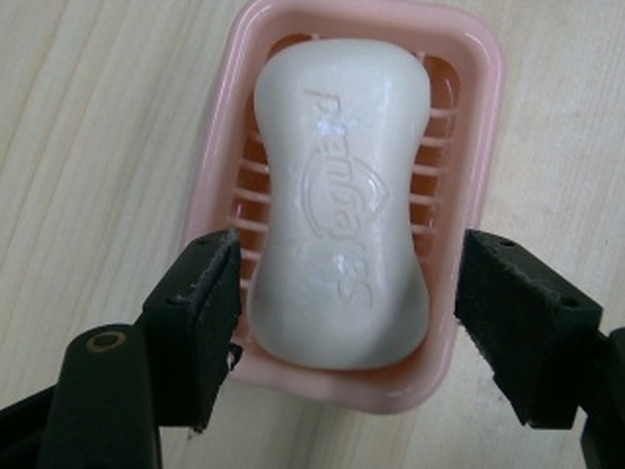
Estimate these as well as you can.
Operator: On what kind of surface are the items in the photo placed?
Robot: A light wood-grain surface
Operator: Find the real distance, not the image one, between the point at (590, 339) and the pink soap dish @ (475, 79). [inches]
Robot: roughly 3.4 inches
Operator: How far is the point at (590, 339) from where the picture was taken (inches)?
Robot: roughly 2.7 inches
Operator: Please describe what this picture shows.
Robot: A white bar of soap with embossed lettering rests in a pink slatted dish, positioned between the two black jaws of a gripper.
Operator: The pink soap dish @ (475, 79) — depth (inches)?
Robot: roughly 5.0 inches
